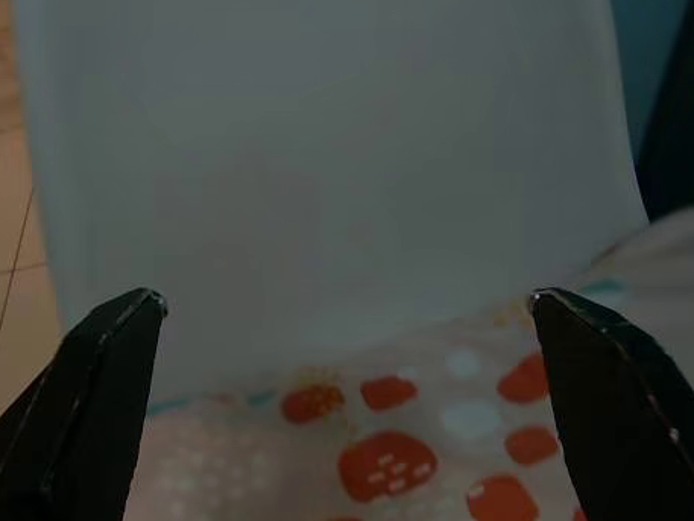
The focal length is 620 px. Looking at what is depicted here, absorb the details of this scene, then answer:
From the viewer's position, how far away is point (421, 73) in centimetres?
35.9

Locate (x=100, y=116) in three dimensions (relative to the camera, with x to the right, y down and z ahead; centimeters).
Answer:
(-12.5, -7.4, 30.5)

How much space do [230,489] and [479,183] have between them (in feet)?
0.77

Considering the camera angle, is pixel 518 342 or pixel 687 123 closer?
pixel 518 342

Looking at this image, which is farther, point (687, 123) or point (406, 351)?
point (687, 123)

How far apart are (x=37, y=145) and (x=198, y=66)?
9.0 cm

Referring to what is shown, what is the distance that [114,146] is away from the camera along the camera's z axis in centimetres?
31.2

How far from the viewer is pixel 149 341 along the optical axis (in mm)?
102

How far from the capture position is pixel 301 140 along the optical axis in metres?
0.35

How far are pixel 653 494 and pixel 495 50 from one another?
333 mm

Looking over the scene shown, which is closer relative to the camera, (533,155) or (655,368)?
(655,368)

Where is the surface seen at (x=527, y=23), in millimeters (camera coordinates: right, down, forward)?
(106, -140, 368)

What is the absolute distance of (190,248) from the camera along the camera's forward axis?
13.61 inches

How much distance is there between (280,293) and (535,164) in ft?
0.60

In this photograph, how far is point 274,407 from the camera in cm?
35.9

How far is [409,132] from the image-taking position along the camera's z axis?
36.9 centimetres

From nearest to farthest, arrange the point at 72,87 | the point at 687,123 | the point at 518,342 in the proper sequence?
the point at 72,87 → the point at 518,342 → the point at 687,123

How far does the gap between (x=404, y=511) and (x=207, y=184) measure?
196mm

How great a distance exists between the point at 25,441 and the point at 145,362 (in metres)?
0.03

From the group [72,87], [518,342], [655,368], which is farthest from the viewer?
[518,342]

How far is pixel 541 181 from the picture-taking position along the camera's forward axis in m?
0.41

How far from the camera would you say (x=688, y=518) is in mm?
70

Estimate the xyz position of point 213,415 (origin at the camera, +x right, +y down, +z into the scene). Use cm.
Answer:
(-7.8, 9.0, 35.8)
